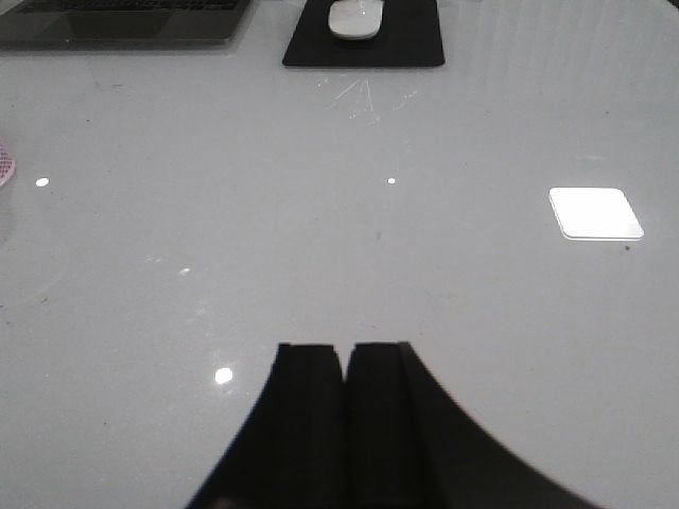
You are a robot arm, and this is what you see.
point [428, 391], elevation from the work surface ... 145 mm
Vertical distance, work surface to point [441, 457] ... 155 mm
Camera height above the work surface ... 226 mm
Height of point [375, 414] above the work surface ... 144 mm
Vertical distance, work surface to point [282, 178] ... 0 mm
